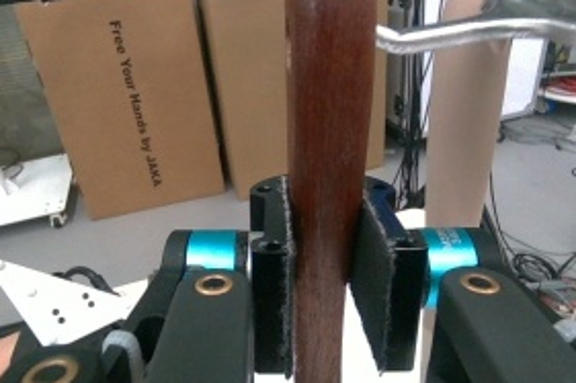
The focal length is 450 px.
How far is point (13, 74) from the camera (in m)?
2.374
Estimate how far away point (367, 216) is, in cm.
9.1
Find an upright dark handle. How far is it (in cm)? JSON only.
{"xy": [331, 74], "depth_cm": 7.8}
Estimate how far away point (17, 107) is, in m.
2.453
